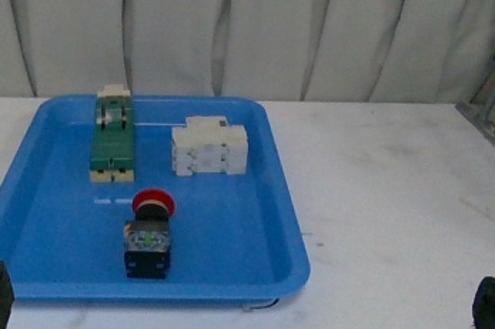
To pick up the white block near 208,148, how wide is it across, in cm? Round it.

That'd be about 8 centimeters.

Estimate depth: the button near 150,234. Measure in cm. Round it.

Roughly 46 centimeters from the viewpoint.

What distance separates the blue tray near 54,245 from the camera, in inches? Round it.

Close to 20 inches.

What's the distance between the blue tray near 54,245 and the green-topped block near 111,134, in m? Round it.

Around 0.15 meters.

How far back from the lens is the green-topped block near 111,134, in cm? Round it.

I'd say 60 centimeters.

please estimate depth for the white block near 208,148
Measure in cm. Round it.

Around 59 centimeters.

